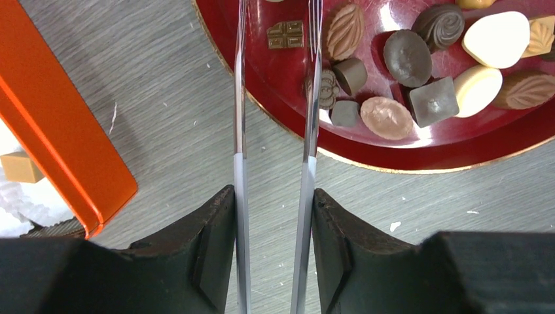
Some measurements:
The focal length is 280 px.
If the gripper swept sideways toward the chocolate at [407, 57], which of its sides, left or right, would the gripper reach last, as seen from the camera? right
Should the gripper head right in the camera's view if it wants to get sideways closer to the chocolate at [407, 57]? yes
